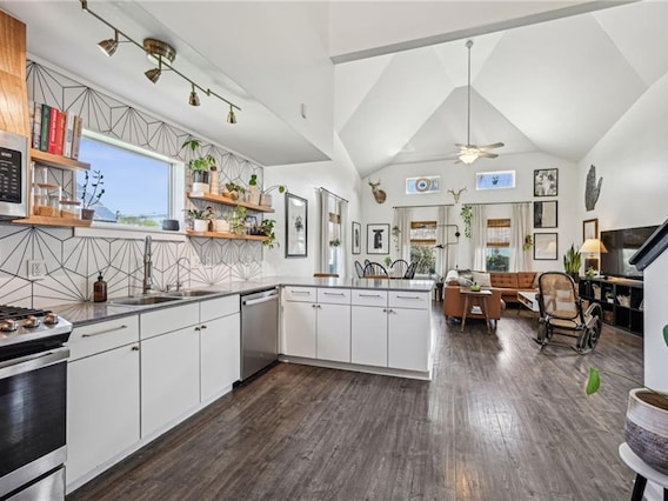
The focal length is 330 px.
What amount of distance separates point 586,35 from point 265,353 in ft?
18.7

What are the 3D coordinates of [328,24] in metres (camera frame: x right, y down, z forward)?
(-0.05, -2.25, 3.28)

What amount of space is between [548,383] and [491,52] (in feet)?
16.7

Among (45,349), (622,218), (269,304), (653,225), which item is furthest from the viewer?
(622,218)

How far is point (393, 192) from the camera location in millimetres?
9338

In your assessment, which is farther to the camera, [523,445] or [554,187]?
[554,187]

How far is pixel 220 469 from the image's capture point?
74.9 inches

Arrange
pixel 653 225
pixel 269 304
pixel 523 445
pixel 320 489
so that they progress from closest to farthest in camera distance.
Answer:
pixel 320 489
pixel 523 445
pixel 269 304
pixel 653 225

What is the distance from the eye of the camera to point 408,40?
286cm

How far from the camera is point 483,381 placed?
3.07 metres

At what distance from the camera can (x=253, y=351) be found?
10.3 ft

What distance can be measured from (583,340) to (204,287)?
176 inches

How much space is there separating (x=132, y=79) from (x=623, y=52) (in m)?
5.89

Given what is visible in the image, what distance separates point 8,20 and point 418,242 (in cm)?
841

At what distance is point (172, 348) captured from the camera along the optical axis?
89.1 inches

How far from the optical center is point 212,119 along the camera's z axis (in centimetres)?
281

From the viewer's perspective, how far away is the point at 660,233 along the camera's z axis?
4.48ft

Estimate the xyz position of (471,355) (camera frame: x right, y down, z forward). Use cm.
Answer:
(164, 125, 384)

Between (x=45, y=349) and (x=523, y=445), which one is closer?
(x=45, y=349)

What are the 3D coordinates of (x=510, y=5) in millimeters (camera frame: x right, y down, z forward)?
(1375, -1901, 2487)

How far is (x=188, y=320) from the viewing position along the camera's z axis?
94.5 inches

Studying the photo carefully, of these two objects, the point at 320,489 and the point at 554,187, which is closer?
the point at 320,489

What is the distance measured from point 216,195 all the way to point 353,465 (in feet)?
8.27
